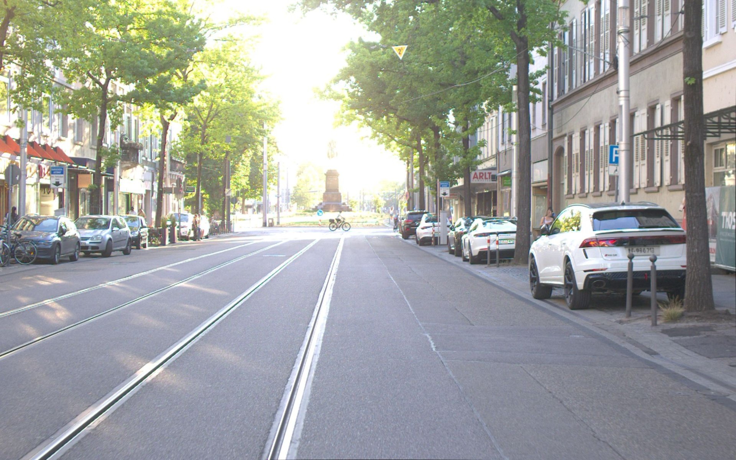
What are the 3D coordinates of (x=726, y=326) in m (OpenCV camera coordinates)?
(4.71, 1.31, 17.13)

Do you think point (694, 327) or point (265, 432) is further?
point (694, 327)

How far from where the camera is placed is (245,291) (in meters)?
24.7

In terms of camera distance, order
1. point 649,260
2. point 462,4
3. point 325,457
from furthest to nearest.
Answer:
point 462,4
point 649,260
point 325,457

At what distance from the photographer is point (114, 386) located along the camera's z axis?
11.3 meters

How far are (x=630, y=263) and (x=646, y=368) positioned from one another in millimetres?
7046

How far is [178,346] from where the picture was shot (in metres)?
14.6

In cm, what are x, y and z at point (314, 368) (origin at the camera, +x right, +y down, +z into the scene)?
(-51, 141, 1305)

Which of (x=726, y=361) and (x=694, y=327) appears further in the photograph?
(x=694, y=327)

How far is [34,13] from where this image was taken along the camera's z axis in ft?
124

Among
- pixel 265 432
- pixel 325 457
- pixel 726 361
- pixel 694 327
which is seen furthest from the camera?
pixel 694 327

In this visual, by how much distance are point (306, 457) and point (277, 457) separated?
0.60 ft

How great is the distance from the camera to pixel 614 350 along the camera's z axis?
591 inches

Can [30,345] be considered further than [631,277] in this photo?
No

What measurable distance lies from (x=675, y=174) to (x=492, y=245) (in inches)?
222

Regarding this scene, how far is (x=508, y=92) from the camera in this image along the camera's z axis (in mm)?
52780

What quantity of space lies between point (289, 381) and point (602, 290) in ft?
32.7

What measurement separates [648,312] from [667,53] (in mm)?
20083

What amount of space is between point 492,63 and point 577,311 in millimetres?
30491

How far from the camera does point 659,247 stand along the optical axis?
20.3 meters

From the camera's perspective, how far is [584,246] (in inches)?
824

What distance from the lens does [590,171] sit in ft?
167

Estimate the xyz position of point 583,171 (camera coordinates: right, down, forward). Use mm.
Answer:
(8920, -2179, 53712)
